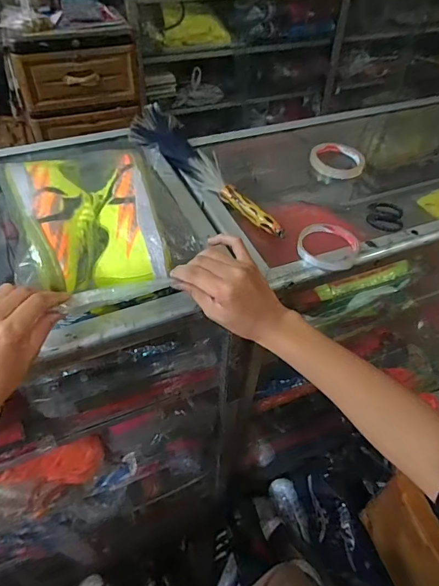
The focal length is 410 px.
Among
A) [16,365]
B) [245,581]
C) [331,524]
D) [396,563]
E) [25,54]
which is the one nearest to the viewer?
[16,365]

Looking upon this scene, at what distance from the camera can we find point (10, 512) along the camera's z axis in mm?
641

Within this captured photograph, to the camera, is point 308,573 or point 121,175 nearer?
point 121,175

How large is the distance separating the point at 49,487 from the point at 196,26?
1.764 meters

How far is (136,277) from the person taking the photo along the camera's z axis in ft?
1.454

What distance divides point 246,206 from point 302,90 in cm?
187.5

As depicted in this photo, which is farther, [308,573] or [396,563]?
[308,573]

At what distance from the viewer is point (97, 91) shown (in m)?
1.568

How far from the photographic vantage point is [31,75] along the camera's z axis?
1.443 m

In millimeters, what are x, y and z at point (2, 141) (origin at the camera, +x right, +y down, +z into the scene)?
(-860, -601, 1636)

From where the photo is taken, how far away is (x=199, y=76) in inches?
71.06

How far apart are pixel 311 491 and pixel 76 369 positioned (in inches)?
36.74

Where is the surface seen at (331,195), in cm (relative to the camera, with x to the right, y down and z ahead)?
(49.1, -43.0, 181.4)

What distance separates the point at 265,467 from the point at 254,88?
1755 millimetres

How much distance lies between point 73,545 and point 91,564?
66mm

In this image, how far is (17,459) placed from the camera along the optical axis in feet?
1.769

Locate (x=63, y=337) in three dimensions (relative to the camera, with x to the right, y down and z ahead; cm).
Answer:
(-16.3, 4.7, 42.9)

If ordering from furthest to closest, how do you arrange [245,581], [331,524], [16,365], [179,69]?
[179,69]
[331,524]
[245,581]
[16,365]

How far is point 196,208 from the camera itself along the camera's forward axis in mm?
591

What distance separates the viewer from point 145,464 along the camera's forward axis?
723 mm

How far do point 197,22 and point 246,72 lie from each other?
0.356 m

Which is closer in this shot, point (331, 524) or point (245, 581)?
point (245, 581)

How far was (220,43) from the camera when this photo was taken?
1753 millimetres
